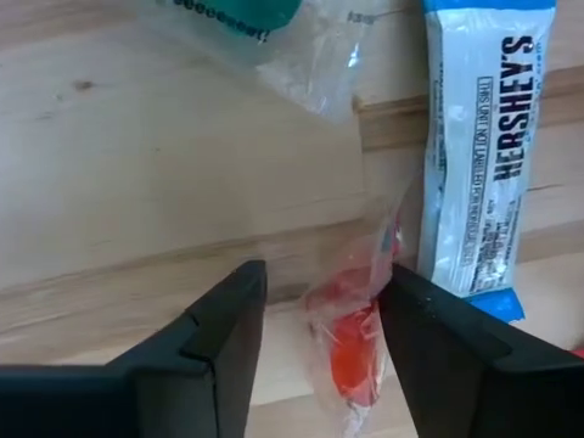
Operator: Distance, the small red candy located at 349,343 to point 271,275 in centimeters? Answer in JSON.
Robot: {"value_cm": 2.9}
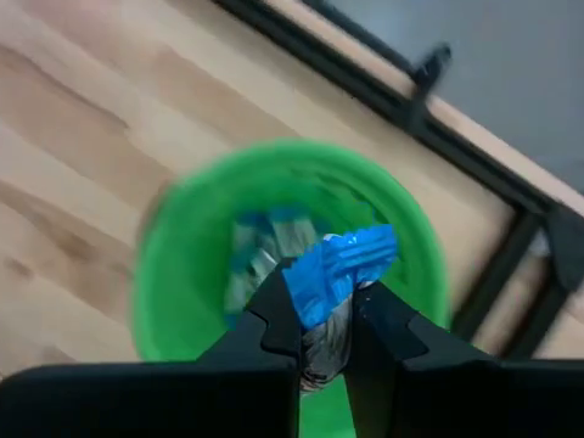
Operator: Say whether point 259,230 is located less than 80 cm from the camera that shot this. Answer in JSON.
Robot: {"value": true}
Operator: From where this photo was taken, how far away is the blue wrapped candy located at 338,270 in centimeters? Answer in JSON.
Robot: {"value_cm": 8.7}
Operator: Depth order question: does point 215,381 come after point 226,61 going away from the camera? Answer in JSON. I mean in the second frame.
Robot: {"value": false}
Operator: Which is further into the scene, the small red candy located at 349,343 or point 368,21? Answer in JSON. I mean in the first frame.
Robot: {"value": "small red candy located at 349,343"}
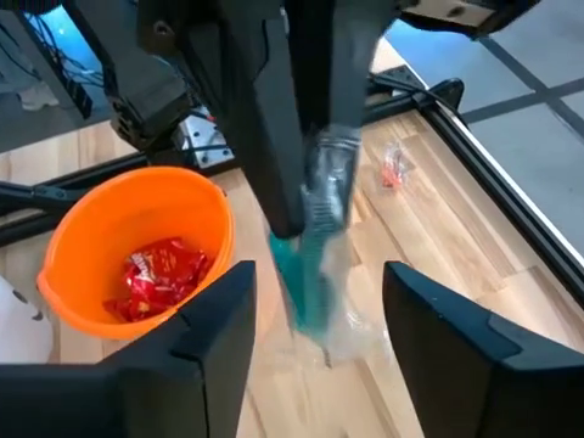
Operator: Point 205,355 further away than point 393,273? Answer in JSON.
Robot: {"value": false}
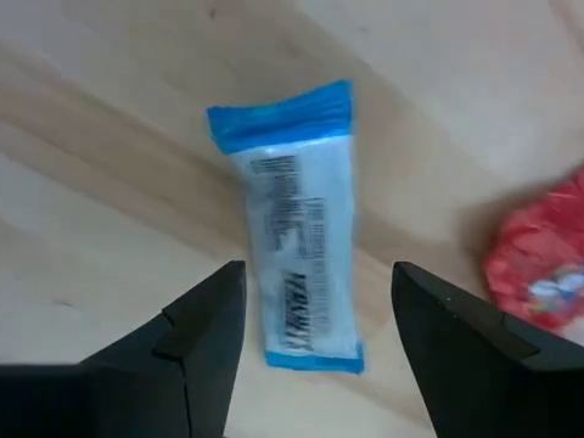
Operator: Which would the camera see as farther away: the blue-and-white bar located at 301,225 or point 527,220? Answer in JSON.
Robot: {"value": "point 527,220"}
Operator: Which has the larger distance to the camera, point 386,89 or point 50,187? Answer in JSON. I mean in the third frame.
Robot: {"value": "point 386,89"}
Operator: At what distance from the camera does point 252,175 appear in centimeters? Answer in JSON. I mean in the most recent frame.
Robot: {"value_cm": 9.9}
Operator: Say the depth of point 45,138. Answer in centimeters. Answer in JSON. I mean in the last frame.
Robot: {"value_cm": 9.6}
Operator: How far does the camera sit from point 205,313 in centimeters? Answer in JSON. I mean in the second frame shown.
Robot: {"value_cm": 28.8}
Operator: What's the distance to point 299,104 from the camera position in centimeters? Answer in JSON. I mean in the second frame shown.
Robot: {"value_cm": 34.1}
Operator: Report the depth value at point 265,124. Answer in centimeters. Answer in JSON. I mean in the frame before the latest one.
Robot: {"value_cm": 9.4}
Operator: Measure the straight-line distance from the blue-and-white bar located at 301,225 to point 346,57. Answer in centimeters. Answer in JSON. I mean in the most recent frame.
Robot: {"value_cm": 4.3}
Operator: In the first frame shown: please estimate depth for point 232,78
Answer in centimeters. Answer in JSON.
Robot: {"value_cm": 8.5}
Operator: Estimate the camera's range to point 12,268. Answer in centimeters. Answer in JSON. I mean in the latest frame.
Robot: {"value_cm": 11.0}
